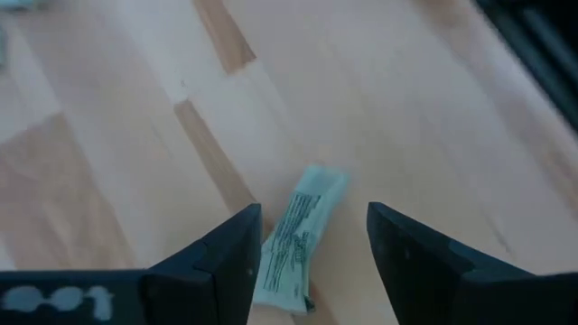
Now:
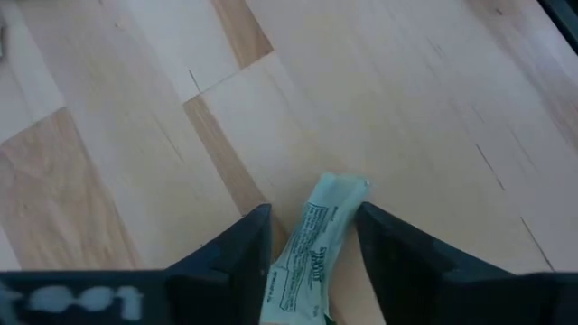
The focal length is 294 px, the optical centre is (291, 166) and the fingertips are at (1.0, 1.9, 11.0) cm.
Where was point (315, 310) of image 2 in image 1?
[296, 289]
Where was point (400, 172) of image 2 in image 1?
[373, 166]
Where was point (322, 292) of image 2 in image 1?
[303, 274]
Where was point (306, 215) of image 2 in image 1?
[292, 202]
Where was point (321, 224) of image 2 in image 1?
[304, 211]
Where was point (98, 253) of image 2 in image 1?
[94, 252]
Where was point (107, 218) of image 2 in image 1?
[102, 219]
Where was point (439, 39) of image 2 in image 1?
[401, 47]
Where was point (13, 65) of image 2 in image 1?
[13, 71]
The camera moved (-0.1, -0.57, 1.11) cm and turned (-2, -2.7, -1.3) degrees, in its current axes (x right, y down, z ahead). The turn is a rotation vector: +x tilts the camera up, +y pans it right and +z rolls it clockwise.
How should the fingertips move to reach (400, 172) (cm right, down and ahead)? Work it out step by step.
In image 1: (373, 166)
Lens distortion: small
Without the rotation = (373, 166) rotated by (2, 2.7, 1.3) degrees = (388, 158)
Disparity in y = 158 - 172 = -14 px
Pixels from centre = 158 - 166 = -8 px
Depth = (focal length * move down - pixels from centre * move ahead) / disparity = (294 * (-0.57) - (-8) * 1.11) / (-14) = (-167.58 - (-8.88)) / (-14) = -158.7 / (-14) = 11.3 cm
Right of the camera = (x - centre x) * depth / focal length = (400 - 291) * 11.3 / 294 = 4.2 cm
Down from the camera = (y - centre y) * depth / focal length = (172 - 166) * 11.3 / 294 = 0.2 cm
From the fingertips = (right, down, depth) - fingertips = (4.2, 0.2, 11.3) - (1.0, 1.9, 11.0) = (3.2, -1.7, 0.3) cm
Between the fingers? maybe
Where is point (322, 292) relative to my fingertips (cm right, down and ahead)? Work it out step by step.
In image 1: (303, 274)
Lens distortion: small
Without the rotation = (303, 274) rotated by (2, 2.7, 1.3) degrees = (314, 263)
Disparity in y = 263 - 292 = -29 px
Pixels from centre = 263 - 166 = 97 px
Depth = (focal length * move down - pixels from centre * move ahead) / disparity = (294 * (-0.57) - 97 * 1.11) / (-29) = (-167.58 - 107.67) / (-29) = -275.25 / (-29) = 9.5 cm
Right of the camera = (x - centre x) * depth / focal length = (322 - 291) * 9.5 / 294 = 1.0 cm
Down from the camera = (y - centre y) * depth / focal length = (292 - 166) * 9.5 / 294 = 4.1 cm
From the fingertips = (right, down, depth) - fingertips = (1.0, 4.1, 9.5) - (1.0, 1.9, 11.0) = (0.0, 2.2, -1.5) cm
Between the fingers? maybe
